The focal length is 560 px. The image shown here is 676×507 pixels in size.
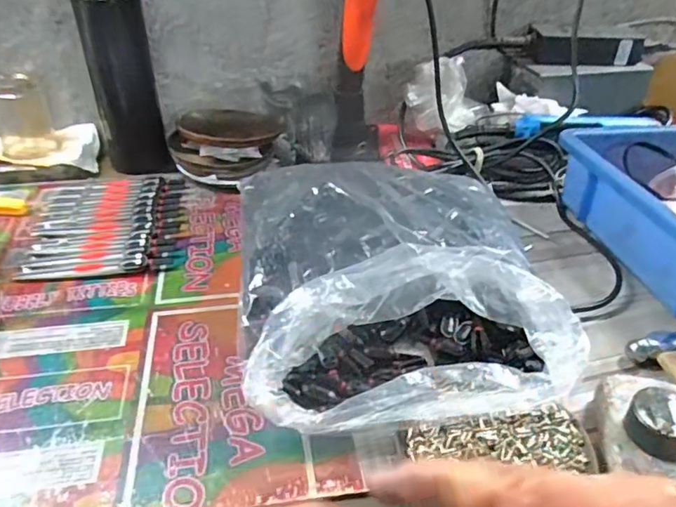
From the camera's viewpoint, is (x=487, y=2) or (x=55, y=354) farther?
(x=487, y=2)

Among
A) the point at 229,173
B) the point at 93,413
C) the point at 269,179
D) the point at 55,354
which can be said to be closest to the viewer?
the point at 93,413

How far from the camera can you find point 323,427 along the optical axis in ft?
1.119

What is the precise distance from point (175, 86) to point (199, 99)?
0.101 ft

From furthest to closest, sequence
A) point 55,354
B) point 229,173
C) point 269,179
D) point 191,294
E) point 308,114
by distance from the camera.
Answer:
point 308,114
point 229,173
point 269,179
point 191,294
point 55,354

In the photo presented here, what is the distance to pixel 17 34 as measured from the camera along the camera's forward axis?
2.073 ft

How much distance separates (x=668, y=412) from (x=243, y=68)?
56.5cm

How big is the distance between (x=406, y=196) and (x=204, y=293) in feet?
0.631

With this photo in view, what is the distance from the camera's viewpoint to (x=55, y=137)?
0.657 metres

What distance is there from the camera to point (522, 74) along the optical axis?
2.326 ft

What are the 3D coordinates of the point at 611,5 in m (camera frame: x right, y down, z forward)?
(0.361, -0.327, 0.734)

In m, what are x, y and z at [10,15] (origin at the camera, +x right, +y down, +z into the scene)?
(-0.358, -0.260, 0.626)

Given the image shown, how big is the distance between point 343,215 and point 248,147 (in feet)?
0.681

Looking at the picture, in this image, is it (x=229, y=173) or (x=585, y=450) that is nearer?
(x=585, y=450)

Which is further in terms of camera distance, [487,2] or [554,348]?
[487,2]

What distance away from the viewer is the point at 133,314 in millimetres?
449

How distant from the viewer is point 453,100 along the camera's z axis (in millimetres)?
667

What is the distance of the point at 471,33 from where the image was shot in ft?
2.348

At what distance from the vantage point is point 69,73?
0.645m

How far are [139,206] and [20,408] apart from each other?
24.1 centimetres

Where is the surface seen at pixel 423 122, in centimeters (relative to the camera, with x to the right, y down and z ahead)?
(10.3, -15.7, 67.1)

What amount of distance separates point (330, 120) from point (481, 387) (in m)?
0.404

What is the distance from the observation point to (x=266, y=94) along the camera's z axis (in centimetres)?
69.3
